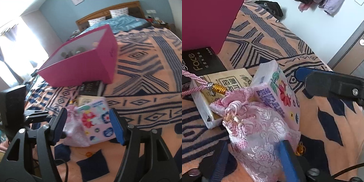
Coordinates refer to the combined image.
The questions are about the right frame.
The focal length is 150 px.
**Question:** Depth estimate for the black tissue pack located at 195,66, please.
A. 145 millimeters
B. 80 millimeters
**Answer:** A

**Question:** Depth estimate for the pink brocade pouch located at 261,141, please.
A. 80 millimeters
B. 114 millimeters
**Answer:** B

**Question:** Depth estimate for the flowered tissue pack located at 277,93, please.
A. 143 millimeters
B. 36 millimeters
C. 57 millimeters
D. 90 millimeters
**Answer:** A

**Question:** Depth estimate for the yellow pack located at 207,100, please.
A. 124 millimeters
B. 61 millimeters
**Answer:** A

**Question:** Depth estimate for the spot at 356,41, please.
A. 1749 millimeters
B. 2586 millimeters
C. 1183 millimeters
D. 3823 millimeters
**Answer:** C

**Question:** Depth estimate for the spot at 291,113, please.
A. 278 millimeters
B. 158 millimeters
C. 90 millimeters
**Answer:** B

